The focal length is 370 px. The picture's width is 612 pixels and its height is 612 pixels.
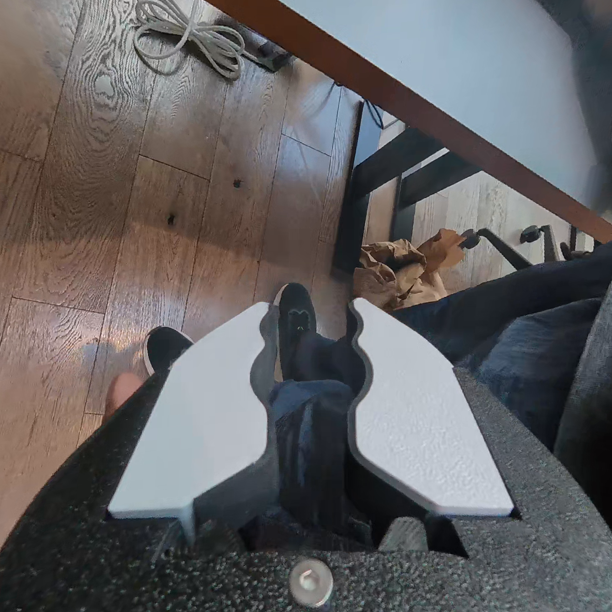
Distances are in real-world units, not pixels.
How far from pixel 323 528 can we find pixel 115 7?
1162 millimetres

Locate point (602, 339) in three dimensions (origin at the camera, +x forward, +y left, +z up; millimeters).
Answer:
(201, -166, -20)

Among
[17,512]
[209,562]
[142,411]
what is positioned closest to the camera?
[209,562]

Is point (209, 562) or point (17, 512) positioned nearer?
point (209, 562)

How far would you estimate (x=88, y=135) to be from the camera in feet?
2.803

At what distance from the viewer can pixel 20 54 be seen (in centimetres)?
81.5

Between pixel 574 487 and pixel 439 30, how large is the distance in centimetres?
38.0

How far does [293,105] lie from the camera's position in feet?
3.644

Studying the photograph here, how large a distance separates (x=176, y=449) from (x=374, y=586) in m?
0.044

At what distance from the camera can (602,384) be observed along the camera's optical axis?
18.8 centimetres

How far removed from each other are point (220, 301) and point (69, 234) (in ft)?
1.148

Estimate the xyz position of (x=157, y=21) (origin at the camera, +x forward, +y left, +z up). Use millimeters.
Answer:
(931, 351, 663)

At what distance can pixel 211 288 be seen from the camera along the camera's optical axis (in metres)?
0.940

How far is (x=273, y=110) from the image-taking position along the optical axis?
1.078 m

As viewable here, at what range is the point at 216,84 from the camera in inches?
39.74

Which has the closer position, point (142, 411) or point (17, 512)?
point (142, 411)

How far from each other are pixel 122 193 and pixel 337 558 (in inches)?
38.16

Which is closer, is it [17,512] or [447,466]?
[447,466]

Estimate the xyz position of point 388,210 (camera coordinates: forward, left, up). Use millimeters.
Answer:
(1234, -269, 306)

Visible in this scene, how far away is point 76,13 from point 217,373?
1128 mm

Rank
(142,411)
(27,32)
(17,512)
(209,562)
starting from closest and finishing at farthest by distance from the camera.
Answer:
(209,562) → (142,411) → (17,512) → (27,32)

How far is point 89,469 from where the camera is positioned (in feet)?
0.222

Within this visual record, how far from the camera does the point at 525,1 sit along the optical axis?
1.290ft
